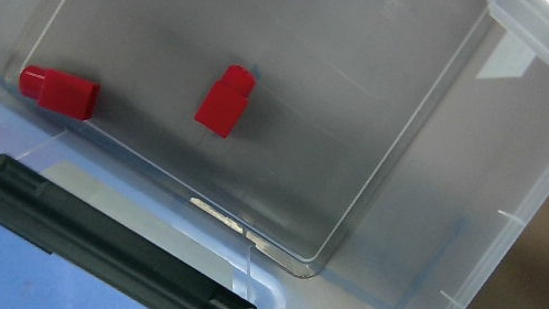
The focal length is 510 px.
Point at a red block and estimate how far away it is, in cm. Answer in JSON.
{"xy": [66, 94], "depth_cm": 40.5}
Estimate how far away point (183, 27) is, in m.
0.437
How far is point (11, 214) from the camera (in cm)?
27.9
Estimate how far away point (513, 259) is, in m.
0.498
